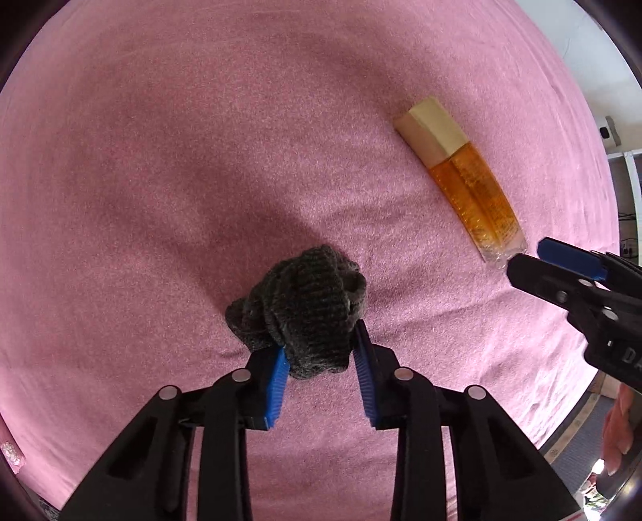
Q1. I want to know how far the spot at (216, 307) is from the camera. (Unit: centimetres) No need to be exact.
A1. 12 cm

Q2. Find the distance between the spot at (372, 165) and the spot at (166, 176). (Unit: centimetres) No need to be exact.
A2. 11 cm

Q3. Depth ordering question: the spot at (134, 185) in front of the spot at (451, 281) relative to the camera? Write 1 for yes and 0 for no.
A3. 1

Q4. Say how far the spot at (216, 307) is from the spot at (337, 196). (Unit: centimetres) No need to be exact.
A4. 8 cm

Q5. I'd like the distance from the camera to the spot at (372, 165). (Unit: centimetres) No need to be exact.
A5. 13 cm

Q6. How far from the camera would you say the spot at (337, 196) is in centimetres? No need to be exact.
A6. 12 cm

